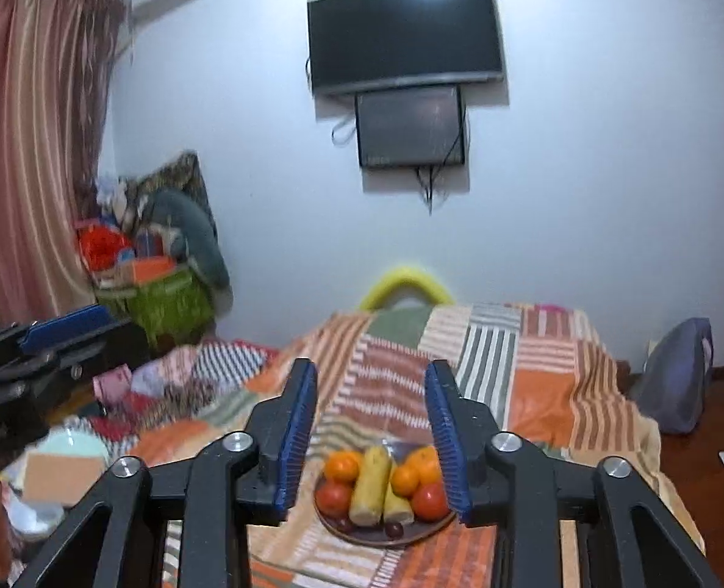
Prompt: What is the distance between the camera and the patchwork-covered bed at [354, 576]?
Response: ~316 millimeters

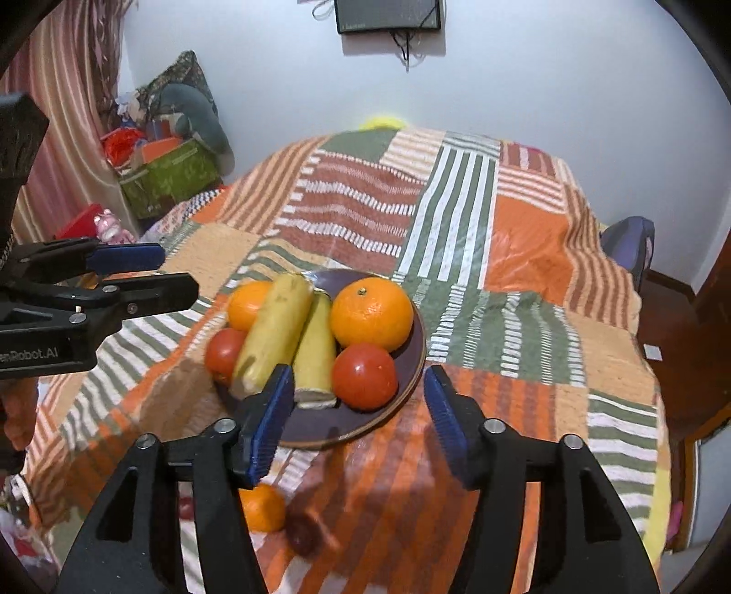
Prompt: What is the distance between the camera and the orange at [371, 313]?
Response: ~208 millimeters

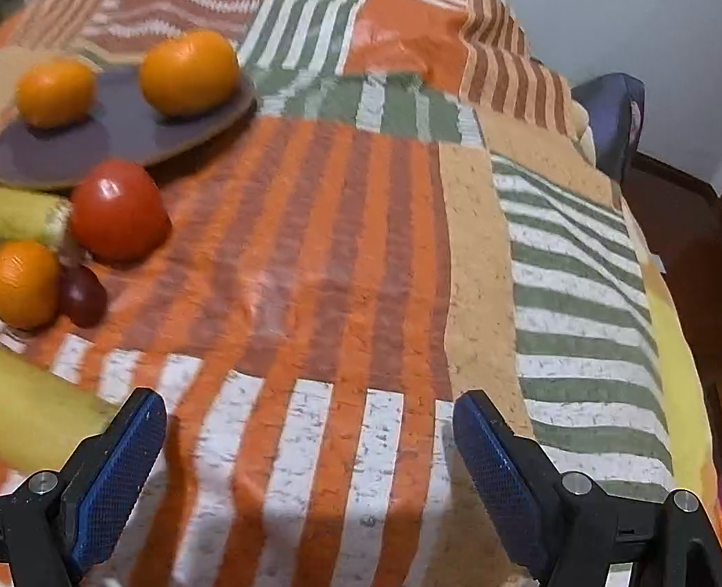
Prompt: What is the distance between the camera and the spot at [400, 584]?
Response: ~107 millimeters

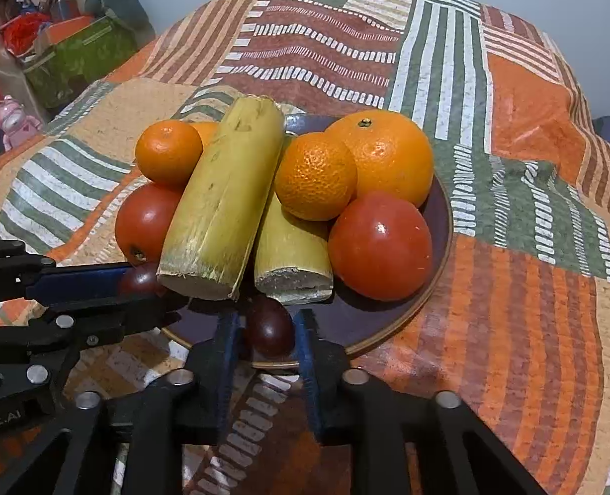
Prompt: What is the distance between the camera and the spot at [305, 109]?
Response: ~261 millimeters

